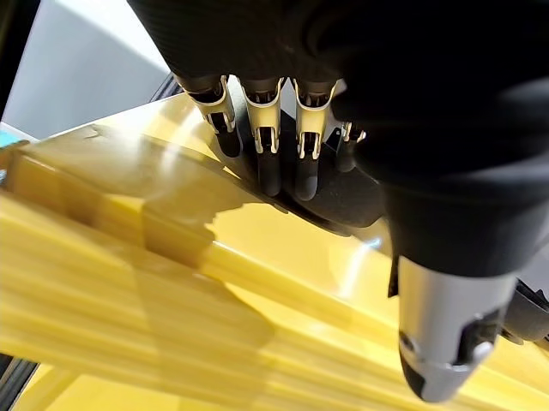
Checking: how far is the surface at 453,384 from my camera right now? approximately 3.1 inches
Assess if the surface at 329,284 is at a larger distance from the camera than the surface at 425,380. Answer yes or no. yes
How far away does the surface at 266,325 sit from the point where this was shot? approximately 3.5 inches
